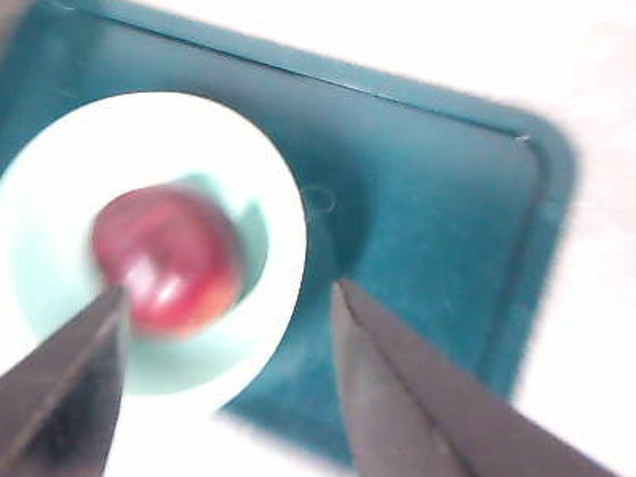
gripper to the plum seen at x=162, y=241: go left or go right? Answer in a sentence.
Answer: Relative to my fingers, the plum seen at x=162, y=241 is on my left.
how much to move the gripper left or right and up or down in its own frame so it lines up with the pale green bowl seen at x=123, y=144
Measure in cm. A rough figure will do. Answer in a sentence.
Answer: To center the pale green bowl seen at x=123, y=144 on the tool axis, the gripper moves 4cm to the left and 4cm down.
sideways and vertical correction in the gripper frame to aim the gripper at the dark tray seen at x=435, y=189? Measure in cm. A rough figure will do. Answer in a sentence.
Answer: The alignment correction needed for the dark tray seen at x=435, y=189 in the end effector's frame is 9cm to the right and 6cm down.
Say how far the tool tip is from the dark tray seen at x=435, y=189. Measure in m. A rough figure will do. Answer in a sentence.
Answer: The Euclidean distance from the gripper fingertips to the dark tray seen at x=435, y=189 is 0.20m.
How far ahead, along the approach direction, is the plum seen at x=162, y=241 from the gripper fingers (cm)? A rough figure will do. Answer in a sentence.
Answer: The plum seen at x=162, y=241 lies ahead of the gripper tips, along the gripper axis, by 12cm.
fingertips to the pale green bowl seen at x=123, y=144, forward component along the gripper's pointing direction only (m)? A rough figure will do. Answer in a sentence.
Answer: The remaining forward travel before the fingers are even with the pale green bowl seen at x=123, y=144 is 0.17m.
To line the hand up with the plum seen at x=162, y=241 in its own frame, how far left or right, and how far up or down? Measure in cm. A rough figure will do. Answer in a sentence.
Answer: The in-plane displacement from the gripper axis to the plum seen at x=162, y=241 amounts to 2cm to the left and 6cm down.
